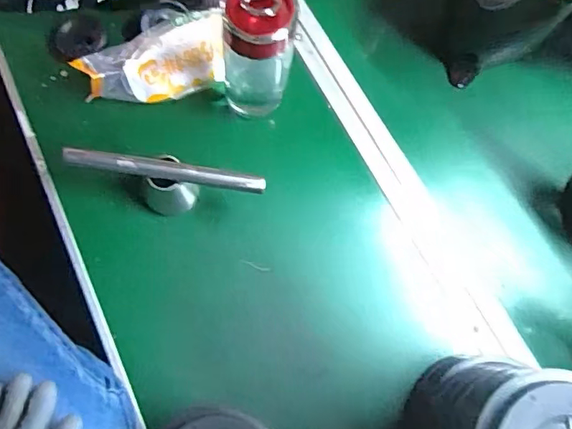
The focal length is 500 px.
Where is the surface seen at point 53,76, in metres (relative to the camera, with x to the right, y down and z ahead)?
(-0.278, -0.165, 0.565)

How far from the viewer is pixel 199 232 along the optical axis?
0.540 meters

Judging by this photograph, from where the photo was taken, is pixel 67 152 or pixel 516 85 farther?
pixel 516 85

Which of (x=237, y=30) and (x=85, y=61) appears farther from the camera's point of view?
(x=85, y=61)

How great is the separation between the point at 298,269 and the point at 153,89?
25.3 centimetres

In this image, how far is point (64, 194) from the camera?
527 millimetres

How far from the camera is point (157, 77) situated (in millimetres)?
534

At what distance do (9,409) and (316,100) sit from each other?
42.0cm

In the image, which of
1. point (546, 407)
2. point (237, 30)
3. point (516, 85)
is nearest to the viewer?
point (546, 407)

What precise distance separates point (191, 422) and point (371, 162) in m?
0.339

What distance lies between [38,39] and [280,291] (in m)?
0.406

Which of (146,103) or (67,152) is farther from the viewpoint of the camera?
(146,103)

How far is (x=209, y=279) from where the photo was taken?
0.530 m

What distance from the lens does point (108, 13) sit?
22.87 inches

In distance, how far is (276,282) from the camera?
0.538 meters

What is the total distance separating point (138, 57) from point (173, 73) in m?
0.041

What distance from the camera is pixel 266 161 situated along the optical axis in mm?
569

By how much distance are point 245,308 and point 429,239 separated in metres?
0.221

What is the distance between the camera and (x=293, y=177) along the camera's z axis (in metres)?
0.569

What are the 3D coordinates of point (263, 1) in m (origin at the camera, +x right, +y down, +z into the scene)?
(-0.020, -0.182, 0.415)

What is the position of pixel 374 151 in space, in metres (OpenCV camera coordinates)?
(0.102, -0.077, 0.599)

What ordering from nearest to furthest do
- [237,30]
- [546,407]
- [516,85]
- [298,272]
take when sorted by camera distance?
[546,407] → [237,30] → [298,272] → [516,85]

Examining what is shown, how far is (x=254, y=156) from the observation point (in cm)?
57.1
